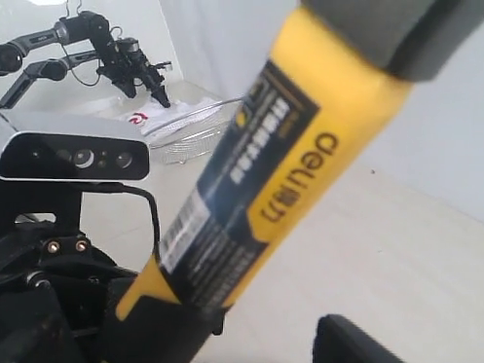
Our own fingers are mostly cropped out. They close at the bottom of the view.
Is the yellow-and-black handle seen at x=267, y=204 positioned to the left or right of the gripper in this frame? Right.
